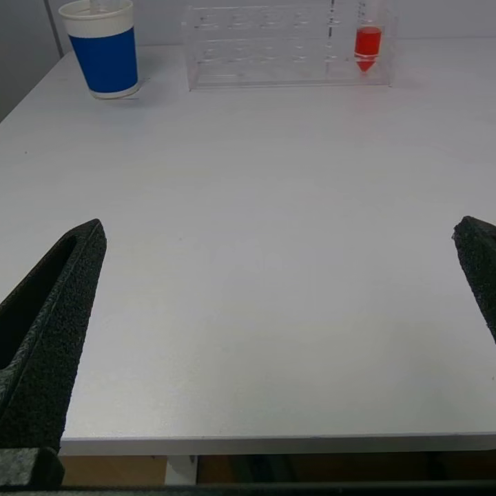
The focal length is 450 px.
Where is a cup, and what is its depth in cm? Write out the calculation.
Position in the image: (100, 29)
Endpoints: (75, 51), (134, 46)
Span in pixels = √((134 - 75)² + (51 - 46)²) = 59 px
Actual span ≈ 6.6 cm
Distance = focal length × actual span / span in pixels = 450 × 6.6 / 59 = 50.3 cm
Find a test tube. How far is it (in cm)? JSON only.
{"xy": [369, 33], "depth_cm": 49.6}
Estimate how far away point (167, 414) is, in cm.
22.8
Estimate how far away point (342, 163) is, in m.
0.402
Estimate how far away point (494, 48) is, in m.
0.616
